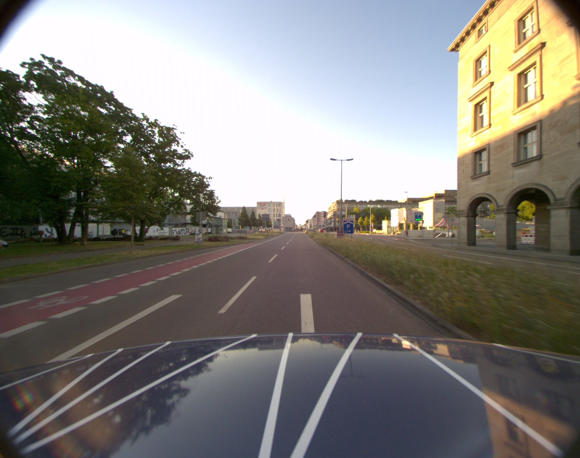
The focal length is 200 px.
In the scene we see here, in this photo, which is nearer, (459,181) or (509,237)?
(509,237)

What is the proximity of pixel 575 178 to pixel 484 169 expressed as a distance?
21.4 ft

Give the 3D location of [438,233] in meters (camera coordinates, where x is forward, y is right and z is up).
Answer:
(39.77, 28.84, -0.38)

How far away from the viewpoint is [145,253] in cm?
1444

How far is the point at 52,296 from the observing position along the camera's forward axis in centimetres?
567

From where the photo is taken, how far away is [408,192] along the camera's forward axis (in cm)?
3908

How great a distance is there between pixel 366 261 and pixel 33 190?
78.3 ft

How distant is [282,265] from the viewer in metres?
9.40

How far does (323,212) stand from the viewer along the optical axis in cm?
4511

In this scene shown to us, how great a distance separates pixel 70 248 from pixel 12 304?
51.0 feet

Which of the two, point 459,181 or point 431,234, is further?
point 431,234

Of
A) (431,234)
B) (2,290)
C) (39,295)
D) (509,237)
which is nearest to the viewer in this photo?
(39,295)

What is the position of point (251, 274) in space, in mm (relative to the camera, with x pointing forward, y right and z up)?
(7697, -1515, -1635)

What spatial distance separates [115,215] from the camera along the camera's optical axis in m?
13.1

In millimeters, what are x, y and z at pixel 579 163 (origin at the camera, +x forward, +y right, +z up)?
(11474, 16269, 3839)

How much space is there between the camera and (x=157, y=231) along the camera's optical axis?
43.9m

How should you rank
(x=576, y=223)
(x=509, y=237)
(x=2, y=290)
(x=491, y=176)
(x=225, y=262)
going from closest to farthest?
(x=2, y=290) → (x=225, y=262) → (x=576, y=223) → (x=509, y=237) → (x=491, y=176)

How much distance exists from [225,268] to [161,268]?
326 cm

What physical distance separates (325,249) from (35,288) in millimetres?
14240

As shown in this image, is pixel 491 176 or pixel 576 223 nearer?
pixel 576 223

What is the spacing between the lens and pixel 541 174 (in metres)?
13.3

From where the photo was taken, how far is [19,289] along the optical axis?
6445mm

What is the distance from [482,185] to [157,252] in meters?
27.3
